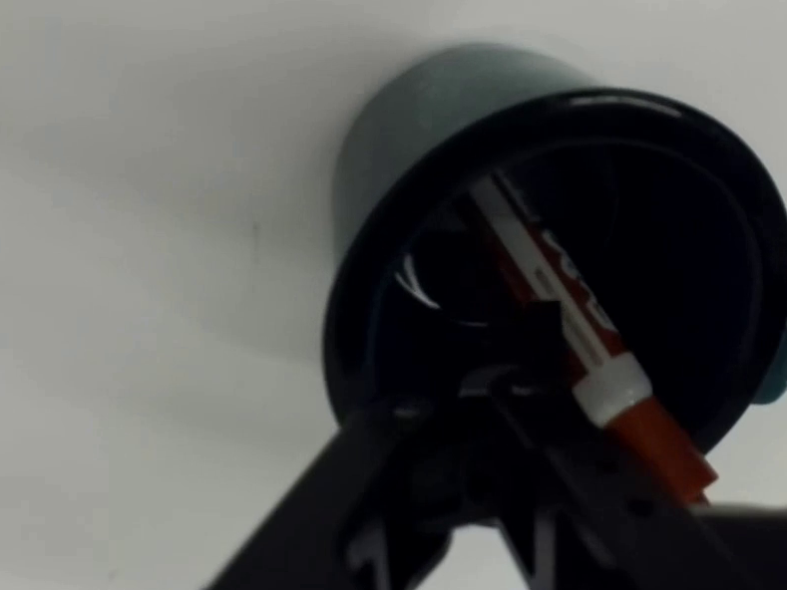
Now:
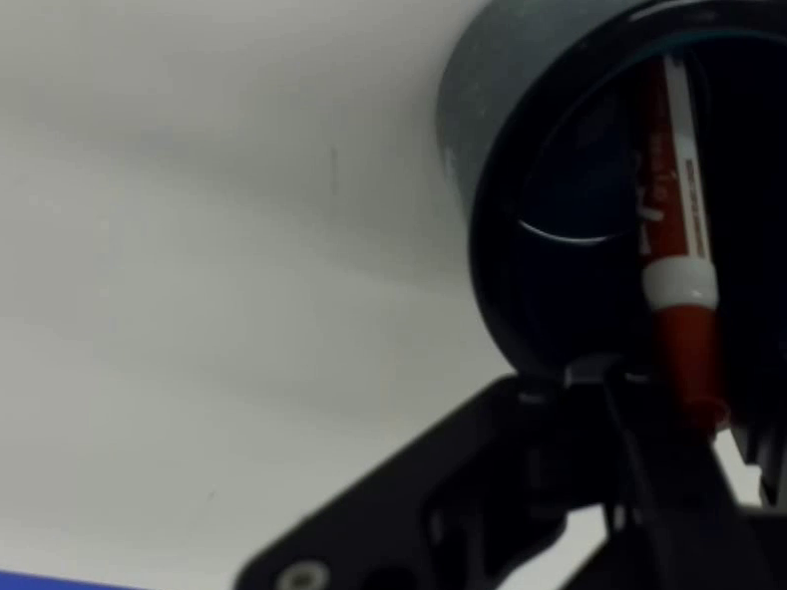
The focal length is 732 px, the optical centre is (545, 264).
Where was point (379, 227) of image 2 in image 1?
[278, 299]
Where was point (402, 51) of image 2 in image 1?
[305, 122]
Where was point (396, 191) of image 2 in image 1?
[297, 263]
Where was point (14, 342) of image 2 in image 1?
out of view
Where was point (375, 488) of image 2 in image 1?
on the gripper
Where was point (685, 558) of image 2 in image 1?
on the gripper
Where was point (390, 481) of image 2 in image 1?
on the gripper
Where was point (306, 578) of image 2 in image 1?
on the gripper
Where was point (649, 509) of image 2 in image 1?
on the gripper
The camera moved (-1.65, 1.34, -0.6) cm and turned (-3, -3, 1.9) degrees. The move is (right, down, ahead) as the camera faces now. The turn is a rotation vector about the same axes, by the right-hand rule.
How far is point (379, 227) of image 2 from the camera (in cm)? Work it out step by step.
Match in image 1: (278, 299)
Lens distortion: small
With the camera's turn undone = (278, 299) rotated by (3, 3, -1.9) degrees = (322, 268)
Disparity in x = 322 - 379 = -57 px
Pixels from centre = 322 - 545 = -223 px
Depth = (focal length * move right - pixels from centre * move ahead) / disparity = (732 * (-1.65) - (-223) * (-0.6)) / (-57) = (-1207.8 - 133.8) / (-57) = -1341.6 / (-57) = 23.5 cm
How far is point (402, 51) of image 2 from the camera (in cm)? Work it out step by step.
Match in image 1: (305, 122)
Lens distortion: small
With the camera's turn undone = (305, 122) rotated by (3, 3, -1.9) degrees = (339, 92)
Disparity in x = 339 - 402 = -63 px
Pixels from centre = 339 - 545 = -206 px
Depth = (focal length * move right - pixels from centre * move ahead) / disparity = (732 * (-1.65) - (-206) * (-0.6)) / (-63) = (-1207.8 - 123.6) / (-63) = -1331.4 / (-63) = 21.1 cm
